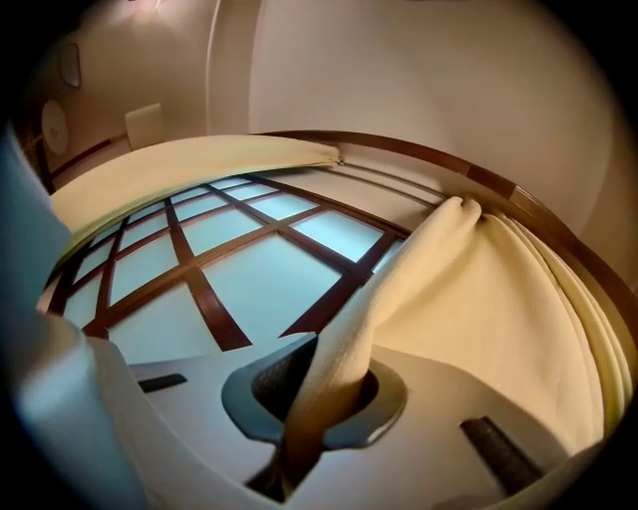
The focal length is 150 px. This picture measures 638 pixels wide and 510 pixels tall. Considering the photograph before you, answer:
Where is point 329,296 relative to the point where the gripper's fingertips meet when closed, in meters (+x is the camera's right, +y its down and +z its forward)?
(0.026, 0.020, 0.165)

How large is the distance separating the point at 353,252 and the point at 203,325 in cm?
35.4

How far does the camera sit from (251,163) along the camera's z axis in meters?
0.487

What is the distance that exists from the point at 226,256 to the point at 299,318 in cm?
23.3

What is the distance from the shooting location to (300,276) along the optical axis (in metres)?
0.307

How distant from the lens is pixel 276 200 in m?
0.621

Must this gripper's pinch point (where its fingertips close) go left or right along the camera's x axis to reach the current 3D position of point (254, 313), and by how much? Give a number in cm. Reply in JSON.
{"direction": "left", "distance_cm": 10.1}

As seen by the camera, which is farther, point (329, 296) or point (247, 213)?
point (247, 213)

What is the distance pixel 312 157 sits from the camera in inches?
27.60

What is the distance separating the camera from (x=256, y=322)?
0.222m

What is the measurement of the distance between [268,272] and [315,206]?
14.95 inches

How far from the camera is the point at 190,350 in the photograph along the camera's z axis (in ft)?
0.547

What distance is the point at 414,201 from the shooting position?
2.377 feet

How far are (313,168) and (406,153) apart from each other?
2.286 ft

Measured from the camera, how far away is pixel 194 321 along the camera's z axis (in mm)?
204

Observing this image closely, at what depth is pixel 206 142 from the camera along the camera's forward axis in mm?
344

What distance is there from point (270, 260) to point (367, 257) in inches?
9.21

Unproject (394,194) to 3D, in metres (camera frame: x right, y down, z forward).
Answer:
(0.430, -0.354, 0.775)

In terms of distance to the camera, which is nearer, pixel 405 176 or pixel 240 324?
pixel 240 324

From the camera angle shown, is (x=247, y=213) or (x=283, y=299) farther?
(x=247, y=213)

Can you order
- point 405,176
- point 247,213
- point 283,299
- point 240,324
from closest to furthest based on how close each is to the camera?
point 240,324 < point 283,299 < point 247,213 < point 405,176

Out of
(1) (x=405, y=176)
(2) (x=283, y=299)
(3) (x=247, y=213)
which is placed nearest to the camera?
(2) (x=283, y=299)

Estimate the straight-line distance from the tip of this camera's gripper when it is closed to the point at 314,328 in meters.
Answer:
0.130

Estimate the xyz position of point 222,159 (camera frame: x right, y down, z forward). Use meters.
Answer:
(-0.322, -0.324, 0.403)

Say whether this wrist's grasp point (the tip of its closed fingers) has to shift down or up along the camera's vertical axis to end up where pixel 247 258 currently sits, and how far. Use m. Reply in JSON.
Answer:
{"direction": "up", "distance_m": 0.048}

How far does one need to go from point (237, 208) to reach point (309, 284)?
46.3 cm

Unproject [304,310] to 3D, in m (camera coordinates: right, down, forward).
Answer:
(-0.025, 0.092, 0.248)
